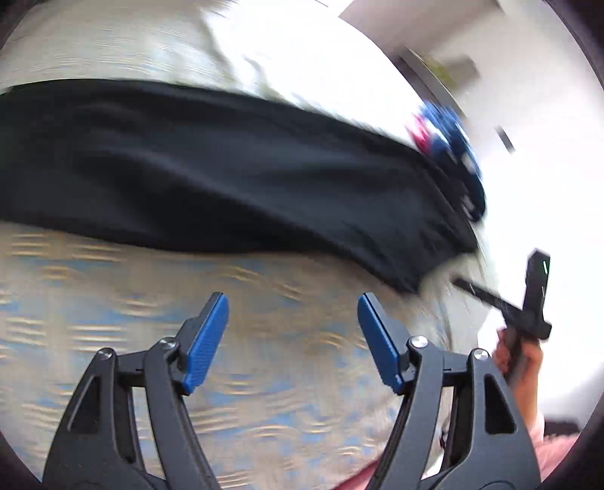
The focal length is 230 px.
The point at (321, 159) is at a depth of 23.5 cm.
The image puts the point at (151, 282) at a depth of 12.7 cm.
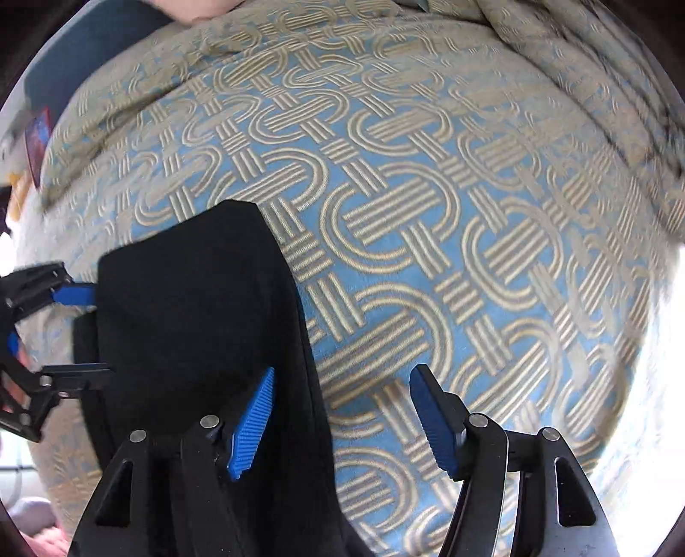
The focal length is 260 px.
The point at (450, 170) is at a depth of 16.3 cm.
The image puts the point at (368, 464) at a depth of 11.5 cm.
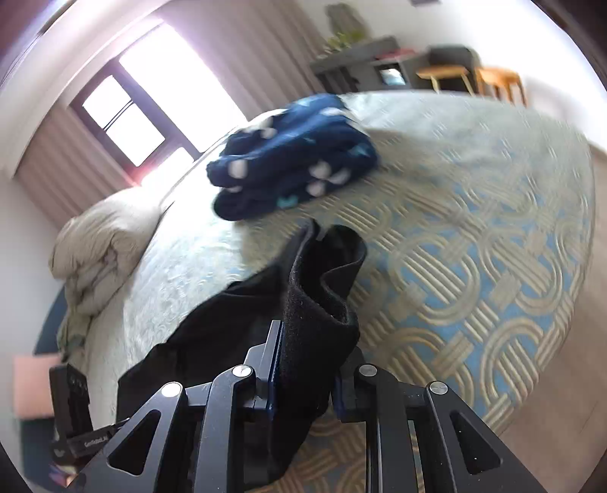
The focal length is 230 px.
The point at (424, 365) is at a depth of 14.0 cm.
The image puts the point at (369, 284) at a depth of 20.4 cm.
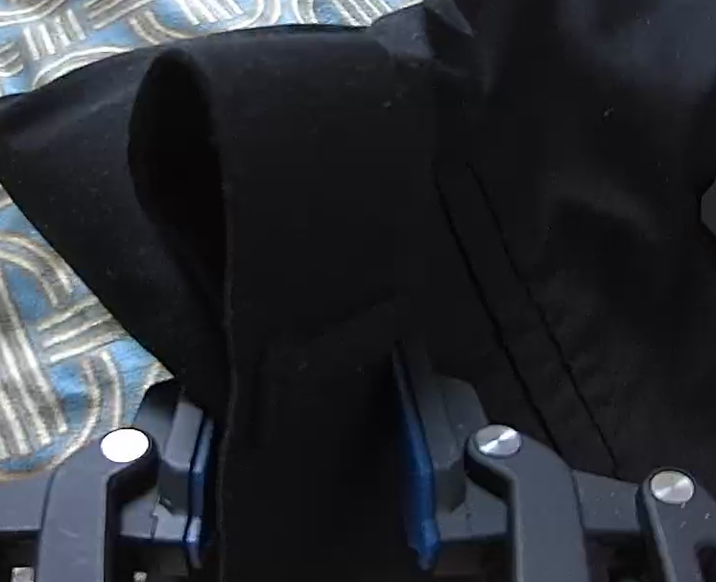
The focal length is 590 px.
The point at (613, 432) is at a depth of 17.6 cm.
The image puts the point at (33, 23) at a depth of 20.3 cm.
